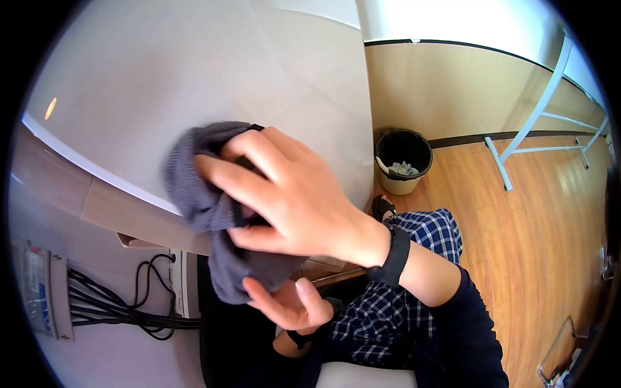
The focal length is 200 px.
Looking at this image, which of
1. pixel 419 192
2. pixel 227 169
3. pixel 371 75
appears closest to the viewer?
pixel 227 169

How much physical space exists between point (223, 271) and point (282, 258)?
5.2 centimetres

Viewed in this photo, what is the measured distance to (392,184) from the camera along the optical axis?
3.437ft

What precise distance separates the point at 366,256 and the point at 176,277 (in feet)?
1.49

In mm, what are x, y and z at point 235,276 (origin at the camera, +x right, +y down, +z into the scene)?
(-59, 49, 134)

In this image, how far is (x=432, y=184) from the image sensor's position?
40.63 inches

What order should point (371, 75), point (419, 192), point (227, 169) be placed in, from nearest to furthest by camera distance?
point (227, 169) → point (371, 75) → point (419, 192)

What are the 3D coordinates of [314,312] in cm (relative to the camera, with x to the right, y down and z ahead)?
(-0.1, 9.9, 17.6)

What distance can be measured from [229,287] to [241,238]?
0.04m

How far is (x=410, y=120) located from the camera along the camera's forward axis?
83.4 centimetres

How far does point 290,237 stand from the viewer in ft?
0.46

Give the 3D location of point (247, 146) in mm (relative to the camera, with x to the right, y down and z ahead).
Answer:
(-43, -41, 118)

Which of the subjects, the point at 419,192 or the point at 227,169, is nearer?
the point at 227,169

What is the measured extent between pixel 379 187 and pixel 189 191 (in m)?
1.10

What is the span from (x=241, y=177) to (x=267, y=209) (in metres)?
0.03

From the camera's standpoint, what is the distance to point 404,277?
0.20 meters

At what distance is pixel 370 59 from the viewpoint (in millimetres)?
528

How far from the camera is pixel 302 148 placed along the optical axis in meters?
0.15

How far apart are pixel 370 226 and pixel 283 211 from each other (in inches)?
3.31

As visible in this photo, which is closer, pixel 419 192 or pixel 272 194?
pixel 272 194

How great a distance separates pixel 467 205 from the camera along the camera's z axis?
934mm

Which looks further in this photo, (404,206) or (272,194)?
(404,206)

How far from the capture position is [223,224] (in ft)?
0.38
